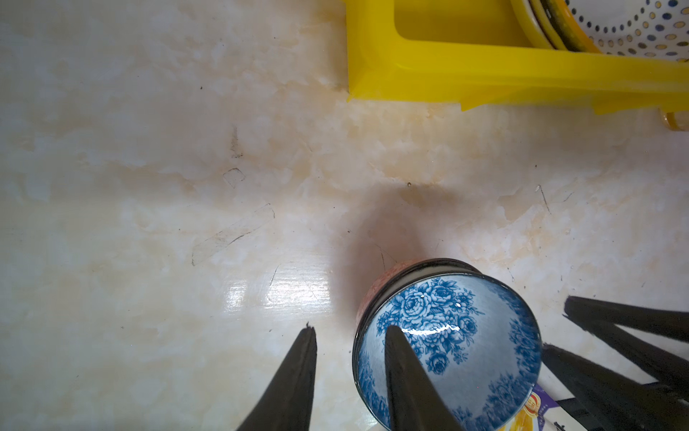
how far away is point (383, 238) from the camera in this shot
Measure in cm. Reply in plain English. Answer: Seen from the camera, point (383, 238) lies at a depth of 21.6 cm.
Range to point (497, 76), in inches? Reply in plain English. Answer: In camera coordinates, point (497, 76) has a depth of 4.4 in.
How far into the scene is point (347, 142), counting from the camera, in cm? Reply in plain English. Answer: Point (347, 142) is at a depth of 19.9 cm.
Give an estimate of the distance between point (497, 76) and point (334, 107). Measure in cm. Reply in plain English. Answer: The actual distance between point (497, 76) and point (334, 107) is close to 11.5 cm.
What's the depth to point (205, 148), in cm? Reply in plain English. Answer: From the viewpoint of this photo, point (205, 148) is 17.6 cm away.
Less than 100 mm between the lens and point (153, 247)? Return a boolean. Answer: false
